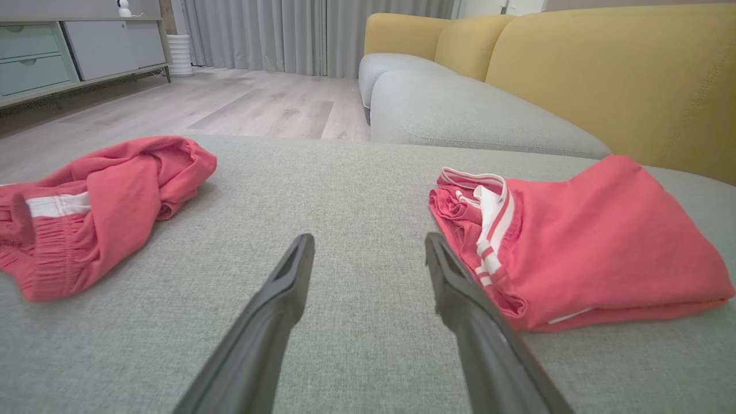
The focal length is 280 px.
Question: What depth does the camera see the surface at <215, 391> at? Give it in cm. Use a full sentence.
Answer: From where the picture was taken, the surface at <215, 391> is about 5.3 centimeters away.

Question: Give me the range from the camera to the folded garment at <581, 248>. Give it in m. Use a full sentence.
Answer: From where the picture was taken, the folded garment at <581, 248> is about 0.191 meters away.

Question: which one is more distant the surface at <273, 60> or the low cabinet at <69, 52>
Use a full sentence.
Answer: Depth comparison of the surface at <273, 60> and the low cabinet at <69, 52>: the farther is the surface at <273, 60>.

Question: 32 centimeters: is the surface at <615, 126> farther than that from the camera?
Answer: Yes

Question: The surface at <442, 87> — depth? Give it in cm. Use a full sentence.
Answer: The surface at <442, 87> has a depth from the camera of 99.3 centimeters.

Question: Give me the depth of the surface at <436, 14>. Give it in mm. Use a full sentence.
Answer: Relative to the camera, the surface at <436, 14> sits at a depth of 3104 millimeters.

